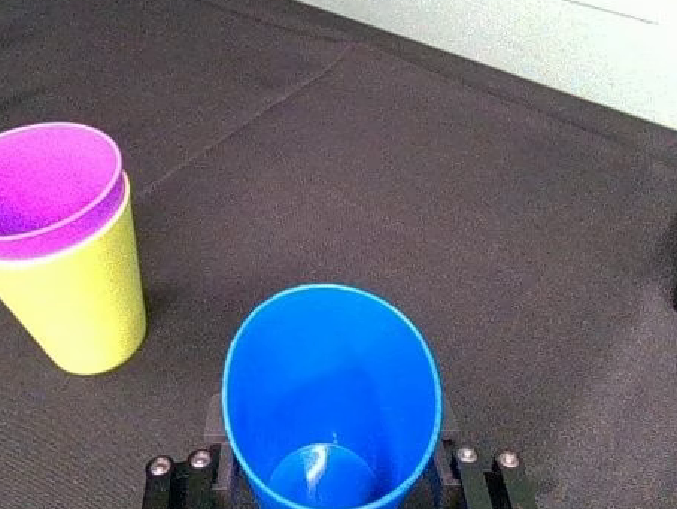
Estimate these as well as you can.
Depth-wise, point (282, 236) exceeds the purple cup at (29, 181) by 9.0cm.
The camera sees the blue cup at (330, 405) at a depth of 20.0cm.
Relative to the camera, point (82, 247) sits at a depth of 19.0cm.
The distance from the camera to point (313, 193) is 33.5cm.
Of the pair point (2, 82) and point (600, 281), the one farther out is point (2, 82).
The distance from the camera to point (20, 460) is 22.1cm.
